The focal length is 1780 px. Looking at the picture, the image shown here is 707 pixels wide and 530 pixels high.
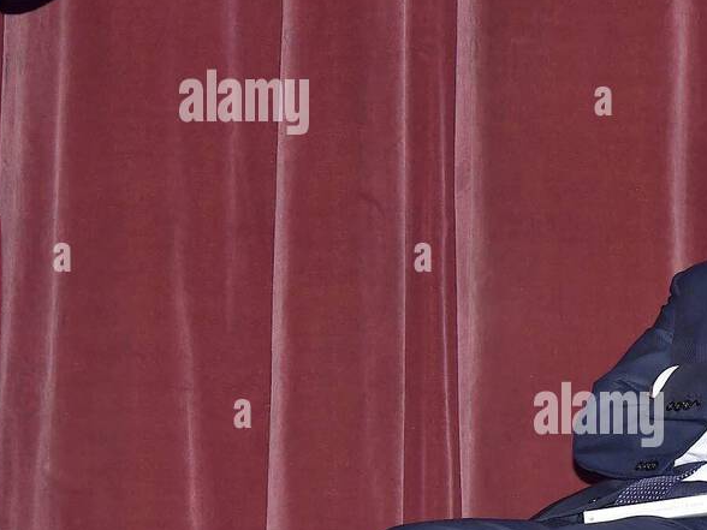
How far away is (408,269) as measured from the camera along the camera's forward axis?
3.58 metres

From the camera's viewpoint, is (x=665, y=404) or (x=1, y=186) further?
(x=1, y=186)

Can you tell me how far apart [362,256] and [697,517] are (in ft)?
3.55

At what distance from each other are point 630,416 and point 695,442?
11cm

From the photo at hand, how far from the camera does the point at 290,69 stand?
3575 mm

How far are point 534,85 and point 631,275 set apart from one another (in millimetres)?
427

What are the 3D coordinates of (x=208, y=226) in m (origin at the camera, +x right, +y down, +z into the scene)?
(-0.29, -0.08, 3.57)

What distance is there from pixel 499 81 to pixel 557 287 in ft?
1.41

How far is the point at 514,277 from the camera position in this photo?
11.8ft

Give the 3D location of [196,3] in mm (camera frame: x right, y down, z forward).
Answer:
(-317, -530, 3571)

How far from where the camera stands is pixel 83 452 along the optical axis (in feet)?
11.7

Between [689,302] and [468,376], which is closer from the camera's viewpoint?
[689,302]

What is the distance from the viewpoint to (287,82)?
358 centimetres

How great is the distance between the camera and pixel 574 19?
3.61 meters

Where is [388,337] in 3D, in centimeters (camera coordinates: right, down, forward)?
(7, 14, 355)

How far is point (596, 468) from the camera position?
2.80 meters

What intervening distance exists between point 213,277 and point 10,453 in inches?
21.2

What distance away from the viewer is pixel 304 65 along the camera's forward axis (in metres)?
3.58

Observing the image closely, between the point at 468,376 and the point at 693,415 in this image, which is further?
the point at 468,376

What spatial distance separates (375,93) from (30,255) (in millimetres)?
769

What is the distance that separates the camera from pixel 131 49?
141 inches
